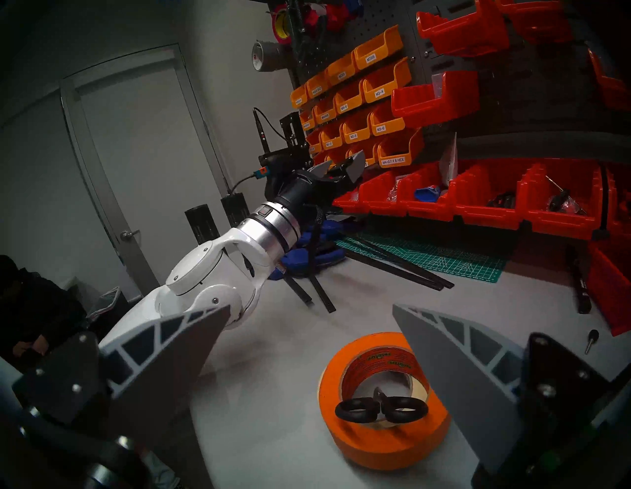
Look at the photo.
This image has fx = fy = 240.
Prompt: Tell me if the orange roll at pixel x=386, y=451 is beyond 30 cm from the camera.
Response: No

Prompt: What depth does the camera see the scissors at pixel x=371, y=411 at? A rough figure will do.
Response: Roughly 15 cm

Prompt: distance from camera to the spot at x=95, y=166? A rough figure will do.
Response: Roughly 164 cm

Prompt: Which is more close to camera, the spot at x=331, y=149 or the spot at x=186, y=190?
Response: The spot at x=331, y=149

